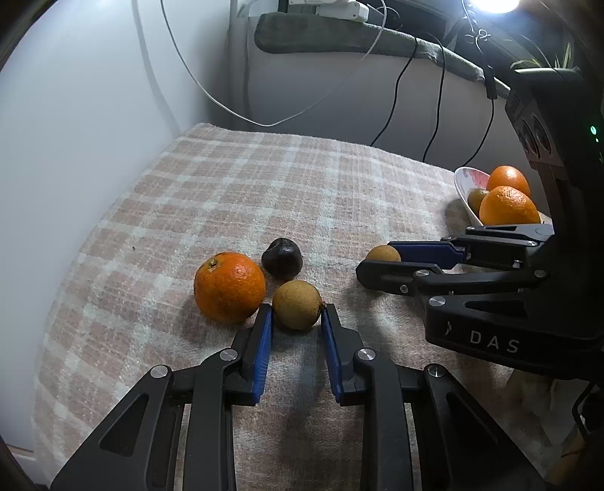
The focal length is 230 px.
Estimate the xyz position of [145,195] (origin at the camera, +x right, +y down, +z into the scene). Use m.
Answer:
(-0.147, -0.054, 0.185)

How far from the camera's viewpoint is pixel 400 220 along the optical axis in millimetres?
192

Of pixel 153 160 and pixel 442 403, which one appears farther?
pixel 153 160

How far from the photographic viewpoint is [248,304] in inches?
4.32

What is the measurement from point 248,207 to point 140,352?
0.442ft

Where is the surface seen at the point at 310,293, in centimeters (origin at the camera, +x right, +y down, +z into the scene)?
(0.6, 2.1, 11.3)

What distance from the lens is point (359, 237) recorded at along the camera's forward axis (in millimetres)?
173

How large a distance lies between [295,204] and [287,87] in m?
0.314

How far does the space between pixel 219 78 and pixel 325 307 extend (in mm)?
418

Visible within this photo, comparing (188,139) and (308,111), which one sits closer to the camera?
(188,139)

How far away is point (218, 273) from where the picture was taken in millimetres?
107

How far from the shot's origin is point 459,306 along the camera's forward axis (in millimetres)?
67

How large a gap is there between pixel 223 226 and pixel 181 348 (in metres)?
0.095

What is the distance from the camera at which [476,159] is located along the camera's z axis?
0.361 m

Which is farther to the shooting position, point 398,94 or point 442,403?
point 398,94

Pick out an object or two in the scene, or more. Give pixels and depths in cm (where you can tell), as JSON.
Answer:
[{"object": "dark fruit", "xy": [282, 258], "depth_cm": 13.5}, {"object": "plaid cloth", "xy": [283, 181], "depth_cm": 20.9}, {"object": "grey padded ledge", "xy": [339, 36]}, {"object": "brown fruit", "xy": [296, 304], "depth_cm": 10.8}]

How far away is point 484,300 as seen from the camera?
0.208 ft

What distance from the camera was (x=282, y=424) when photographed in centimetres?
8.8
